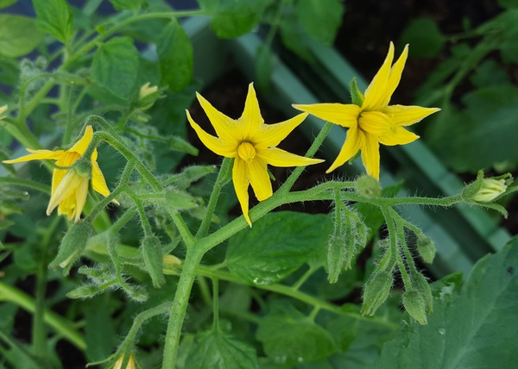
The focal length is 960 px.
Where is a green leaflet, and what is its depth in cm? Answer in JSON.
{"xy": [276, 246], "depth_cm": 21.0}
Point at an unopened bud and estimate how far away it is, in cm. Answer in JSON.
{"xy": [344, 241], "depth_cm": 18.2}
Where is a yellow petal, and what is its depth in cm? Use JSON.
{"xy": [333, 113], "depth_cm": 16.9}
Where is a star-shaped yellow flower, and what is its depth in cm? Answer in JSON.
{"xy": [373, 116], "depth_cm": 17.2}
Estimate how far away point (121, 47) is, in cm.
20.8
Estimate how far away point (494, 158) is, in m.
0.313
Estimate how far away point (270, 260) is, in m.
0.208
